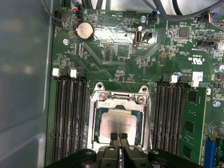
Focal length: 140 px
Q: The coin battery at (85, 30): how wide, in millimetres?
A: I'd say 22 mm.
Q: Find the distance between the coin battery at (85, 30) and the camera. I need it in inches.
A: Depth: 6.6 in.
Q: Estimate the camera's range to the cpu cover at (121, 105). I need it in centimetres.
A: Around 16.7 cm.
